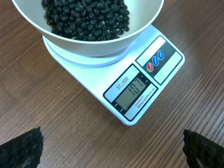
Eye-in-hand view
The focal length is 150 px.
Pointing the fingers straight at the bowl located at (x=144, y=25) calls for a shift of 0.031 metres to the right and 0.057 metres up.
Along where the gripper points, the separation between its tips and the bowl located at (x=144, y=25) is 0.105 metres.
